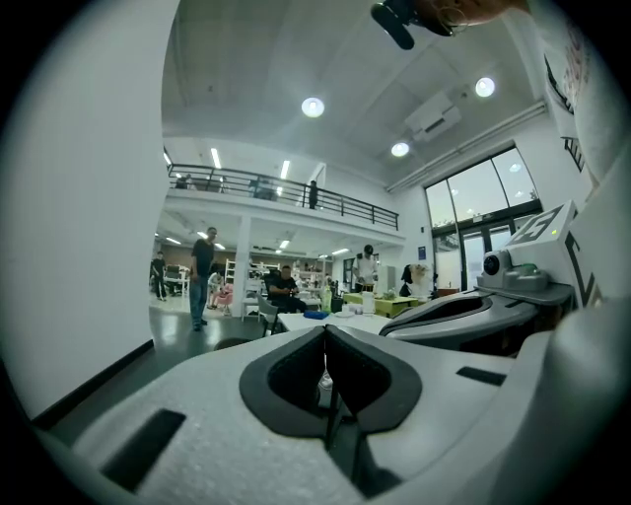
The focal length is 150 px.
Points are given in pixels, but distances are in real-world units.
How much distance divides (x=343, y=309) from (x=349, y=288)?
737.8 cm

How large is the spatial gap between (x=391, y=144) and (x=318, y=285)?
17.557 ft

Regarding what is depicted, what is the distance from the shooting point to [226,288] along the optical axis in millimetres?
4649

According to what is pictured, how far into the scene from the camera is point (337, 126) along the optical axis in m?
3.821

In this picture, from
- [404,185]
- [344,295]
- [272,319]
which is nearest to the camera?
[272,319]

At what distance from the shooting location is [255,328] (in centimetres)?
243.8

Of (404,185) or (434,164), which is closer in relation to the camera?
(434,164)

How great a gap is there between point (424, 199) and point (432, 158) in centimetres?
151.6

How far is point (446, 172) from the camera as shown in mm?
3674

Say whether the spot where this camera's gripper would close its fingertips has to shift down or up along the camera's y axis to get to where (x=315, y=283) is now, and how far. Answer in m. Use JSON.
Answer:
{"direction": "down", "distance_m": 0.843}

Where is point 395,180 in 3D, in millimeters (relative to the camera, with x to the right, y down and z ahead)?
(3274, -3120, 5631)

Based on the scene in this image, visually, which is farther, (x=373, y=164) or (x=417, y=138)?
(x=373, y=164)

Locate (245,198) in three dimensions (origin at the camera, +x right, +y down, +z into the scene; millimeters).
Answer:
(-1762, -1286, 3236)

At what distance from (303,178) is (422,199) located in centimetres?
495.4

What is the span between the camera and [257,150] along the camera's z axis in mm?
4697

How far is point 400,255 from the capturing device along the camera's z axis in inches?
213.85

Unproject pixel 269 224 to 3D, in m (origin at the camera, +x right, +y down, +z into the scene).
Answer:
(-1.355, -0.760, 3.879)

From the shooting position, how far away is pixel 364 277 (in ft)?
9.800

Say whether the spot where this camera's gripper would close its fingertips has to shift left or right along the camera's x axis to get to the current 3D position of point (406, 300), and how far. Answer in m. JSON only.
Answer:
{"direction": "right", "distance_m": 1.267}

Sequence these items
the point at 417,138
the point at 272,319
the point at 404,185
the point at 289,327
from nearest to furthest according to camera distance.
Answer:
the point at 289,327 → the point at 272,319 → the point at 417,138 → the point at 404,185

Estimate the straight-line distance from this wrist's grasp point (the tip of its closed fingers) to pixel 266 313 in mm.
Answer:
1985

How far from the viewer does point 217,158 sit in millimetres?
4788

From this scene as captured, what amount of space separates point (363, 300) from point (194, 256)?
105.50 inches

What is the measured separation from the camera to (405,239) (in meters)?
5.285

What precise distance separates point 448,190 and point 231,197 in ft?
21.661

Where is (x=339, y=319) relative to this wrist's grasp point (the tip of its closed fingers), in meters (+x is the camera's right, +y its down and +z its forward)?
(0.133, 0.418, 0.882)

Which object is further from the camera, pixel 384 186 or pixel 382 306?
pixel 384 186
